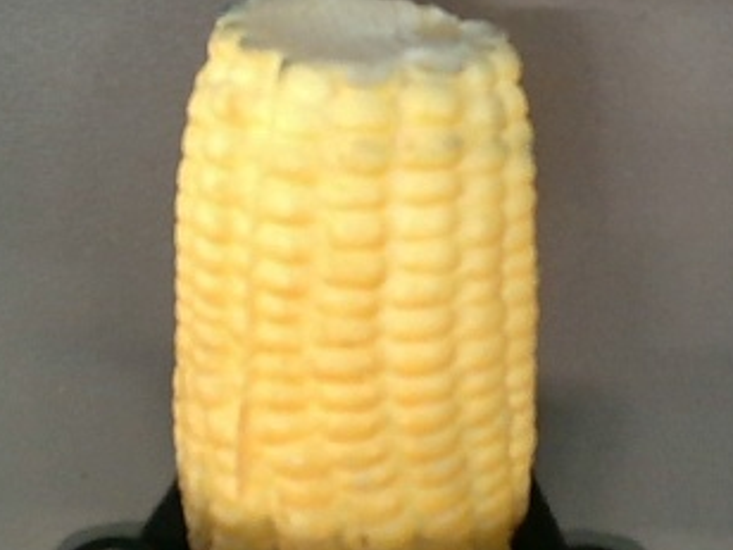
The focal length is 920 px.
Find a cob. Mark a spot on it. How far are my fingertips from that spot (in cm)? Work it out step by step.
Where the fingertips would meet: pixel (369, 486), depth ≈ 16.4 cm
Cob: pixel (358, 165), depth ≈ 10.4 cm
Ahead = object depth - fingertip depth = 10.4 - 16.4 = -6.0 cm
Right of the fingertips ≈ 0.3 cm
Down from the fingertips ≈ -5.8 cm
Total distance = sqrt(ahead^2 + right^2 + down^2) = sqrt((-6.0)^2 + 0.3^2 + (-5.8)^2) = 8.4 cm
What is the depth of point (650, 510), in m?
0.163
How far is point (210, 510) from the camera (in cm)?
11.8
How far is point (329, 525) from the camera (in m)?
0.114
